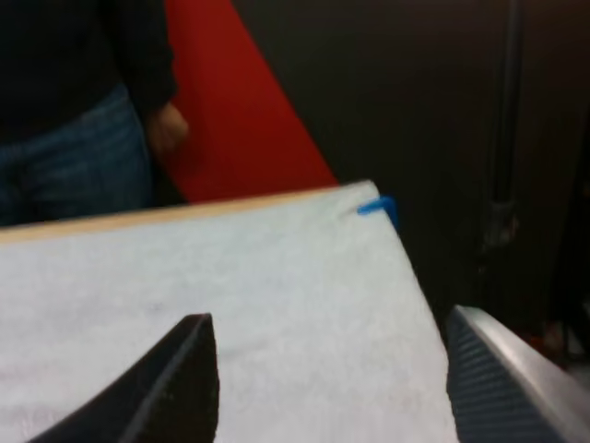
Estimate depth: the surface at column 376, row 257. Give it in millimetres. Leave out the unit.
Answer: 671
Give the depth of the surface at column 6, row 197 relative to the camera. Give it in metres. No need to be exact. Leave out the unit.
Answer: 0.86
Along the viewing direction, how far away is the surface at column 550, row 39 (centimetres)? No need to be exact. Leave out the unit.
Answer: 101
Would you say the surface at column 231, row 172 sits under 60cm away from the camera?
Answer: no
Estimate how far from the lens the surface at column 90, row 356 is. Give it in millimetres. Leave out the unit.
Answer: 575
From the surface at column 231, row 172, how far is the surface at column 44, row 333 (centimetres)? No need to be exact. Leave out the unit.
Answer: 56
